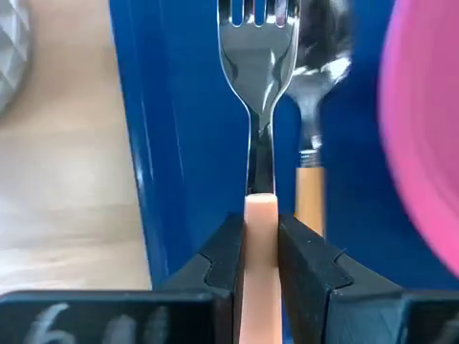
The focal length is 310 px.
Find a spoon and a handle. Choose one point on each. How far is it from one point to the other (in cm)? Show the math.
Spoon: pixel (324, 43), depth ≈ 15.7 cm
Handle: pixel (310, 175), depth ≈ 17.5 cm
Gap across the image ≈ 6.7 cm
Depth gap = 17.5 - 15.7 = 1.8 cm
Total distance = √(gap across the image² + depth gap²) = √(6.7² + 1.8²) = 6.9 cm
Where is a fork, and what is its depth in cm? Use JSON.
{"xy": [258, 47], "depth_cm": 8.9}
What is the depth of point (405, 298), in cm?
3.9
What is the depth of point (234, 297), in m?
0.062
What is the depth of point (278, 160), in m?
0.183
